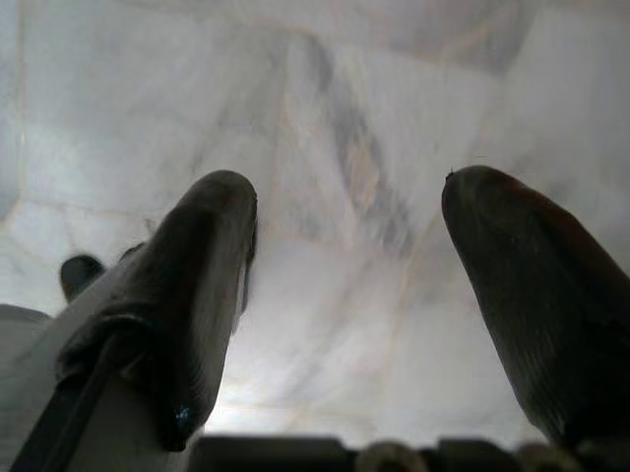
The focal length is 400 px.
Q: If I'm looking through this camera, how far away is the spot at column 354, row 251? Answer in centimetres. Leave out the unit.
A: 64
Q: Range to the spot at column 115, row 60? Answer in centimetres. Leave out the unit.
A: 58
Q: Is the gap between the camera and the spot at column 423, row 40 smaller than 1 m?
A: Yes.
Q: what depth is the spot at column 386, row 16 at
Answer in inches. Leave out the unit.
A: 24
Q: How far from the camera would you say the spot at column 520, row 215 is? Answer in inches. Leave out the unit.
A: 3
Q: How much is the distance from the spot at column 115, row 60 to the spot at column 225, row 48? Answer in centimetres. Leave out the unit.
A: 16
